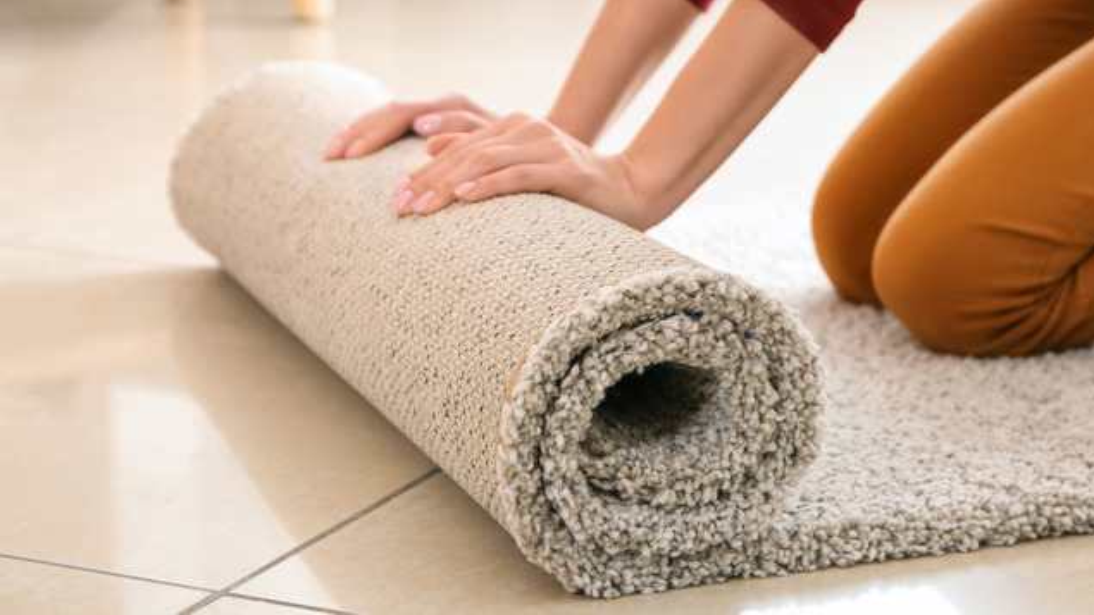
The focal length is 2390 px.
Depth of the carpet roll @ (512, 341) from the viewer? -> ~1.722 meters
